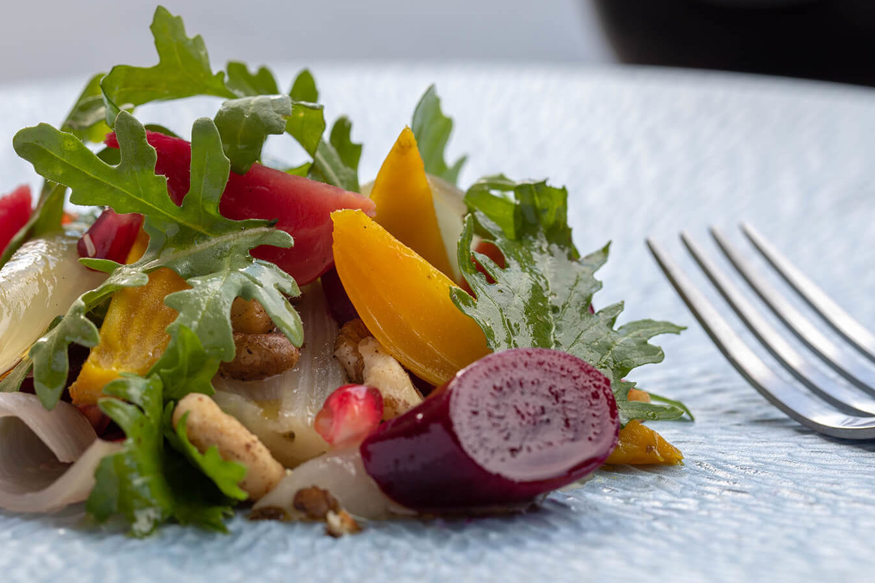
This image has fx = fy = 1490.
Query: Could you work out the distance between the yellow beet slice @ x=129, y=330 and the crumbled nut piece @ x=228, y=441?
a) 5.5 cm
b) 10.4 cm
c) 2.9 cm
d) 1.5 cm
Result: c
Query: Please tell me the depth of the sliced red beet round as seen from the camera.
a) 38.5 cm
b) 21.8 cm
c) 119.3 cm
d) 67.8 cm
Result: b
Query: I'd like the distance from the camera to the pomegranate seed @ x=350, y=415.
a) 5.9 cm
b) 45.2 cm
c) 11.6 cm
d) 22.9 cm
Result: d
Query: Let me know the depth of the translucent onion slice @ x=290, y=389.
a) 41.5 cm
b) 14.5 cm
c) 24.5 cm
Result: c
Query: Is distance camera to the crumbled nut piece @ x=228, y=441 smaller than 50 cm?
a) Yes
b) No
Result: a
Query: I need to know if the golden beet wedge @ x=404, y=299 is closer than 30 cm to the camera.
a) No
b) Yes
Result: b
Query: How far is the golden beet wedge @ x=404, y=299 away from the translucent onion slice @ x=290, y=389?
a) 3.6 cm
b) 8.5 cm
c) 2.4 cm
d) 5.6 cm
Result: c
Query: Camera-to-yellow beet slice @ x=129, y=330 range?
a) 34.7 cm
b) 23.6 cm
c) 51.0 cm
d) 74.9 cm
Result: b
